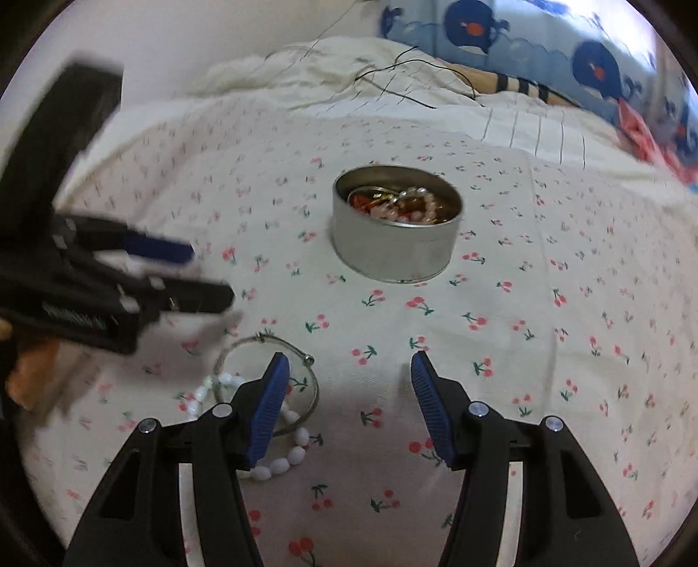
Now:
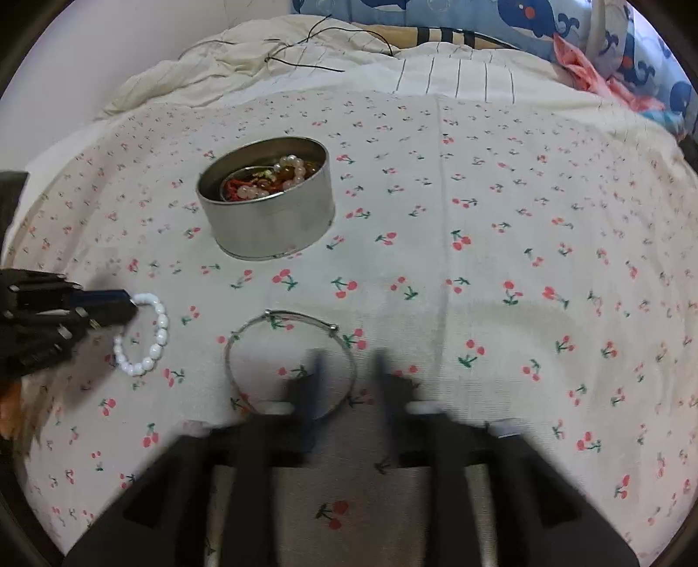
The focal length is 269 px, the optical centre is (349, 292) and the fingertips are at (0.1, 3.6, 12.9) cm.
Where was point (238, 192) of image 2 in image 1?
[373, 210]
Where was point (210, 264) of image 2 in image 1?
[335, 275]
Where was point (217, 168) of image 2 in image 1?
[348, 179]
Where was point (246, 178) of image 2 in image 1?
[369, 196]
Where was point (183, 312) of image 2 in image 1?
[307, 319]
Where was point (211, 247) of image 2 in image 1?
[330, 257]
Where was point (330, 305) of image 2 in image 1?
[467, 335]
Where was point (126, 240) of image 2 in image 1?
[218, 225]
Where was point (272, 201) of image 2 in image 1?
[416, 231]
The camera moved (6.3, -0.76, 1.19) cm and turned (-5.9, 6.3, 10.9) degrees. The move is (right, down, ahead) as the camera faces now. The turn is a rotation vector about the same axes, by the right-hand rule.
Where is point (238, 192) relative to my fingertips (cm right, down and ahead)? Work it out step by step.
Same point in image 1: (373, 210)
Lens distortion: too large to triangulate
Depth by eye: about 17.2 cm
Right of the camera: about -8.0 cm
Down from the camera: about -7.2 cm
Offset = (right, down, depth) - fingertips = (-8.0, -7.2, 17.2) - (0.1, 3.6, 12.9) = (-8.1, -10.8, 4.3) cm
Between the fingers? no
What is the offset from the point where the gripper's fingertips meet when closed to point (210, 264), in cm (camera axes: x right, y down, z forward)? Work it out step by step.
Same point in image 1: (335, 275)
Lens distortion: too large to triangulate
Depth by eye: about 16.8 cm
Right of the camera: about -9.7 cm
Down from the camera: about -1.9 cm
Offset = (right, down, depth) - fingertips = (-9.7, -1.9, 16.8) - (0.1, 3.6, 12.9) = (-9.8, -5.5, 3.9) cm
Between the fingers? no
